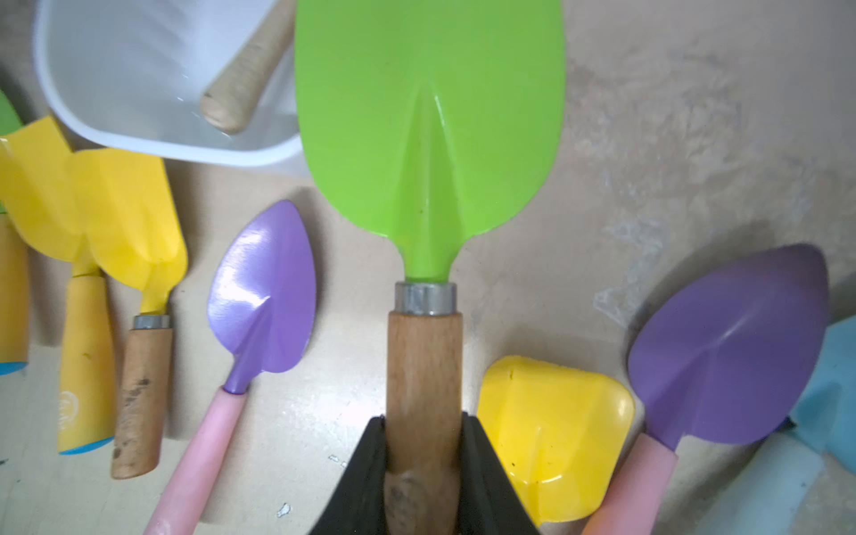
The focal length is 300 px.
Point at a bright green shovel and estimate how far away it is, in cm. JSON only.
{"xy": [432, 82], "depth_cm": 8.4}
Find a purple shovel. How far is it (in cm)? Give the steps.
Pixel: (263, 288)
Opposite edges: (212, 487), (290, 203)
Apparent span = √((290 − 212)² + (487 − 203)²) = 295 px
True span ≈ 17.1 cm
Distance from the camera = focal length × true span / apparent span = 300 × 17.1 / 295 = 17.4 cm
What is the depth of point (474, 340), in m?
0.180
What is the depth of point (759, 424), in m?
0.152
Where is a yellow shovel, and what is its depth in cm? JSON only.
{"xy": [554, 413], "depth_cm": 16.1}
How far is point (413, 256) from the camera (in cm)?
8.8
